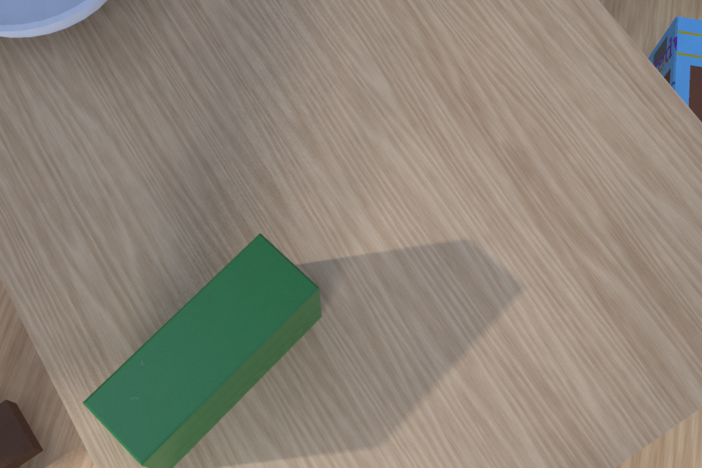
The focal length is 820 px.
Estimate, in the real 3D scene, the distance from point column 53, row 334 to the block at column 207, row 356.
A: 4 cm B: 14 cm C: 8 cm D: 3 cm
C
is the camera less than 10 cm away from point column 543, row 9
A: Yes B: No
B
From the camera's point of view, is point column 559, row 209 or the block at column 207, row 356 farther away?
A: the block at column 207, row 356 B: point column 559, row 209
B
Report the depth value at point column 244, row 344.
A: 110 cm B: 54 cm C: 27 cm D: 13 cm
C
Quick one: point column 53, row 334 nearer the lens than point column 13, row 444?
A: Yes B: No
A
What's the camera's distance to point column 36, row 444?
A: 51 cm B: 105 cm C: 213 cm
A
